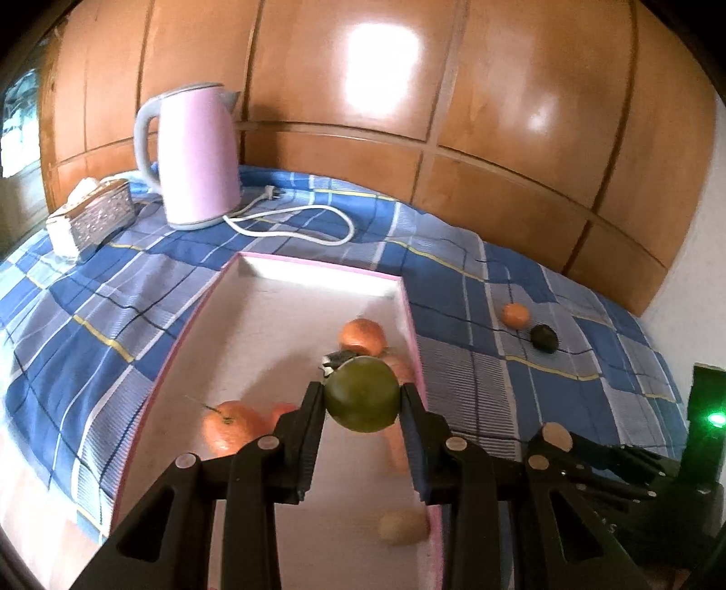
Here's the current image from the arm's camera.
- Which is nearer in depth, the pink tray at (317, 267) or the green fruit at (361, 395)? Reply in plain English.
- Depth-wise, of the pink tray at (317, 267) and the green fruit at (361, 395), the nearer is the green fruit.
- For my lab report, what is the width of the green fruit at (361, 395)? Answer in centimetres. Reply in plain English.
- The green fruit at (361, 395) is roughly 3.1 centimetres across.
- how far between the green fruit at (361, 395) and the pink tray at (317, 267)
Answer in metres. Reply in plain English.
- Taking depth into account, the green fruit at (361, 395) and the pink tray at (317, 267) are 0.211 metres apart.
